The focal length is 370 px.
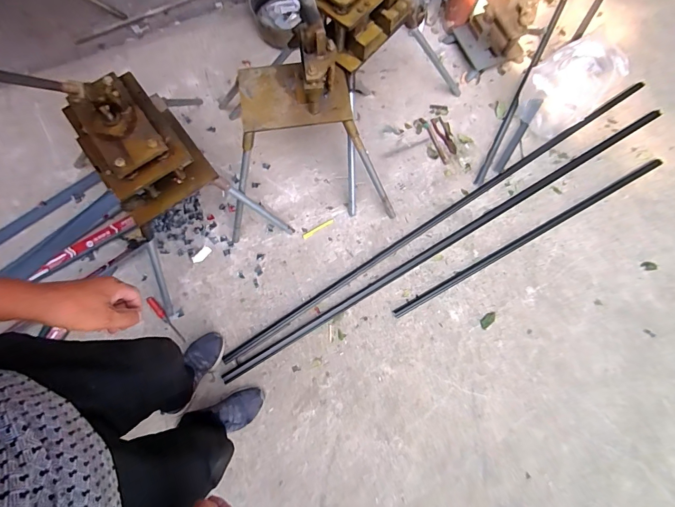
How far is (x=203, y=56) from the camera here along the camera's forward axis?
1.57 metres

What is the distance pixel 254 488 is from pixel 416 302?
2.559 feet

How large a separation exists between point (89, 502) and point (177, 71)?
1.54m

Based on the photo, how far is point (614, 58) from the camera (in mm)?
1279

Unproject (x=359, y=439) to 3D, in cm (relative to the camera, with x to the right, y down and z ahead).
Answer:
(6.9, 59.4, 119.5)

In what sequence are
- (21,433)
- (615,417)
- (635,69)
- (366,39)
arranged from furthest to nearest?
(635,69) > (615,417) > (366,39) > (21,433)

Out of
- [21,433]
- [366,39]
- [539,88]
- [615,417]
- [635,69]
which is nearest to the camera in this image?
[21,433]

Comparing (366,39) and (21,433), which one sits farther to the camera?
(366,39)

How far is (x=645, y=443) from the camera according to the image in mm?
1174

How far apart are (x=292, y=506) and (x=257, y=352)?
0.47m

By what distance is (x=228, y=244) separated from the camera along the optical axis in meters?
1.34

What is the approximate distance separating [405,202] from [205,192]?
0.74 metres

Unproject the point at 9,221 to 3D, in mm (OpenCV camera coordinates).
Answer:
(-1130, -110, 1287)

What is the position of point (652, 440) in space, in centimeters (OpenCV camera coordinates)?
(98.7, 58.5, 117.3)

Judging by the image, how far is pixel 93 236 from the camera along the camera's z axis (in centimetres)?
127.4

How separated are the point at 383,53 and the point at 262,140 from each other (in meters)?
0.62

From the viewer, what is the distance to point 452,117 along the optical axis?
1482 millimetres

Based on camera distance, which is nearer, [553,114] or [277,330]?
[277,330]

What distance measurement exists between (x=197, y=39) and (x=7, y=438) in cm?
160.2

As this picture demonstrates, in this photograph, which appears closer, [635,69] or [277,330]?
[277,330]

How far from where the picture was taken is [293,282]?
131.5 cm

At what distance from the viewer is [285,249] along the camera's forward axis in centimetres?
134.4

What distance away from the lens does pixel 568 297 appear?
1303 mm
